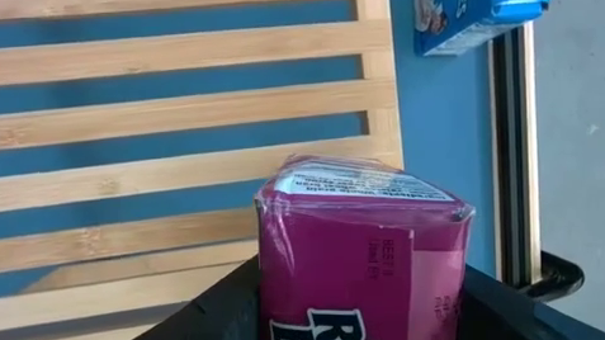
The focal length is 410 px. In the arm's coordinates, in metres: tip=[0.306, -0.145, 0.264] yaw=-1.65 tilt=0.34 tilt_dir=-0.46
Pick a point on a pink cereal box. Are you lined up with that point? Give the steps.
Pink cereal box: at (363, 306)
Going straight down, the gripper lands at: (360, 272)
Error right in the picture ≈ -0.006 m
Error up in the picture ≈ 0.000 m
Picture right, in the arm's axes = (cos(yaw), sin(yaw)) = (cos(-1.65), sin(-1.65)) = (-0.079, -0.997)
Picture up, in the arm's axes = (-sin(yaw), cos(yaw)) = (0.997, -0.079)
Move = error right * picture right + error up * picture up = -0.006 * (-0.079, -0.997) + 0.000 * (0.997, -0.079) = (0.000, 0.006) m
New position = tip + move = (0.306, -0.145) + (0.000, 0.006) = (0.306, -0.139) m
Distance to move = sqrt(0.000^2 + 0.006^2) = 0.006 m
Lined up (within 0.02 m)? 0.006 < 0.02, so yes
